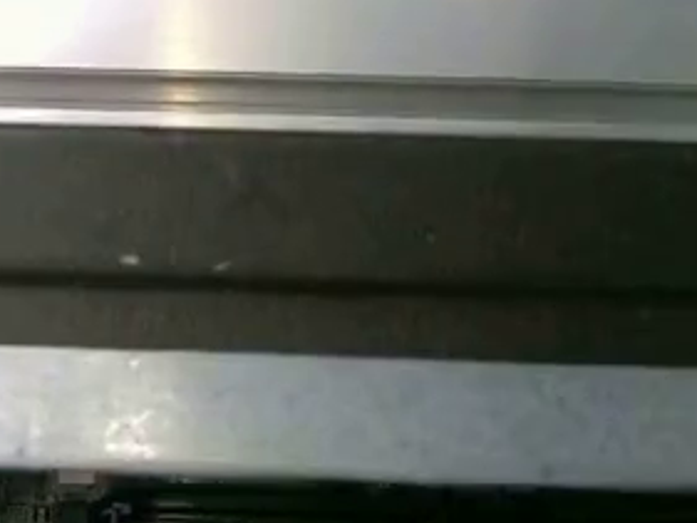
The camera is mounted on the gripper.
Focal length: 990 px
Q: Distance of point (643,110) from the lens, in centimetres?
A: ~22.2 centimetres.
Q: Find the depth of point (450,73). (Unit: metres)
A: ~0.228 metres.
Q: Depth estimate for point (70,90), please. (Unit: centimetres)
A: ~23.4 centimetres.
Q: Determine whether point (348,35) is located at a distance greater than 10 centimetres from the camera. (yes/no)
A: Yes.
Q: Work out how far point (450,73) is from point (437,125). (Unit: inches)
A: ~0.5 inches.
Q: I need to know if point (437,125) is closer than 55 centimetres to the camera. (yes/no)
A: Yes.
